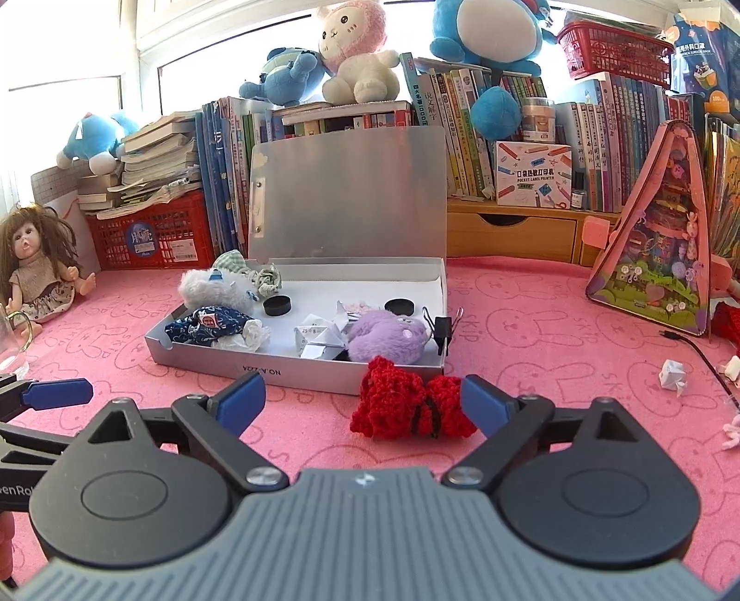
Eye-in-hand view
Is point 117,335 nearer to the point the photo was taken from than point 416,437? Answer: no
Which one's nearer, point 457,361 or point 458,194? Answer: Point 457,361, it seems.
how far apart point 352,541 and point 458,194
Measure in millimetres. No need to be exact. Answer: It's about 543 millimeters.
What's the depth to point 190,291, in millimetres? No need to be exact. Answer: Close to 335 millimeters.
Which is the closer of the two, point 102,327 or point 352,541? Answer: Should be point 352,541.
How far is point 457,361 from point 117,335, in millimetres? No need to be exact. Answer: Close to 426 millimeters.
